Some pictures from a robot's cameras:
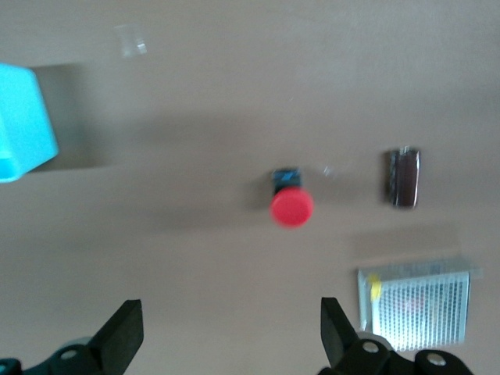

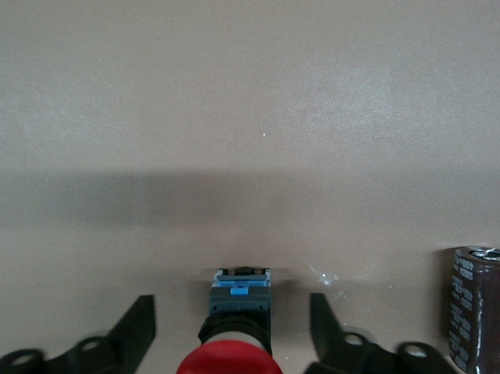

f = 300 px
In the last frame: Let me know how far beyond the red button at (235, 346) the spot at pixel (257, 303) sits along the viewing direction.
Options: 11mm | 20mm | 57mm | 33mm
33mm
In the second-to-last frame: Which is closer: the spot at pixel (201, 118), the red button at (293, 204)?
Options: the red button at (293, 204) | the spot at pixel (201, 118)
the red button at (293, 204)
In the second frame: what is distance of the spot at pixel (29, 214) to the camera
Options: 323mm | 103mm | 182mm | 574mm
182mm
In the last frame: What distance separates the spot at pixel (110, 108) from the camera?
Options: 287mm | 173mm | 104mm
173mm
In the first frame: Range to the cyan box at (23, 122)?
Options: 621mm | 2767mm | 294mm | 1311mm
294mm
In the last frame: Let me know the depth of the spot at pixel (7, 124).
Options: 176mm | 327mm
176mm
